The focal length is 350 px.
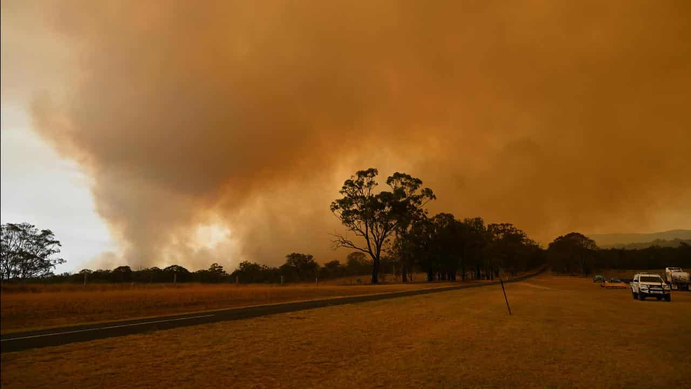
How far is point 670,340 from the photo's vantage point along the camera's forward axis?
13.5 meters

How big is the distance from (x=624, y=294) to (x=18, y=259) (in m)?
54.9

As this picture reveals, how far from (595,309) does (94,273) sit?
29042mm

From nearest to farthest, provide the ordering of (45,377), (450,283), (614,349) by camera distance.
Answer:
(45,377) → (614,349) → (450,283)

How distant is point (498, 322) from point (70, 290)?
17.9m

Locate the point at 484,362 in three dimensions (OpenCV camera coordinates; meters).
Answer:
(4.06, 4.91, 10.20)

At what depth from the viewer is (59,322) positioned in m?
18.9

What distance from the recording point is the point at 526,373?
9219 mm

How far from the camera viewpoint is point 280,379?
8.68m

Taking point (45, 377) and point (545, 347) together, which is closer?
point (45, 377)

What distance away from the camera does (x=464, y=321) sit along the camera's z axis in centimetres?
1839

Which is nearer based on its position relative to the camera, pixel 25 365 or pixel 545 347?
pixel 25 365

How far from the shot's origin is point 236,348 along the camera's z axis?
12039 mm

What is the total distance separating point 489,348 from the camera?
39.8ft

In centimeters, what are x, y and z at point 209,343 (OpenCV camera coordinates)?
(-497, 545, 1280)

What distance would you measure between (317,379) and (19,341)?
12202mm

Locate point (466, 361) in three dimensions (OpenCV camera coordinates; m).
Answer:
(3.60, 4.95, 10.38)

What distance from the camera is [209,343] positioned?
1280cm

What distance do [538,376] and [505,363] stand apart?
1255 millimetres

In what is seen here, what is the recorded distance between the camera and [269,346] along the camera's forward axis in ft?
40.7

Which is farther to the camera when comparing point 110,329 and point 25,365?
point 110,329

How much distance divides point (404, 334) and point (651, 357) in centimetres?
813

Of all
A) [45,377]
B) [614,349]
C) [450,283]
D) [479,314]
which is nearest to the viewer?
[45,377]
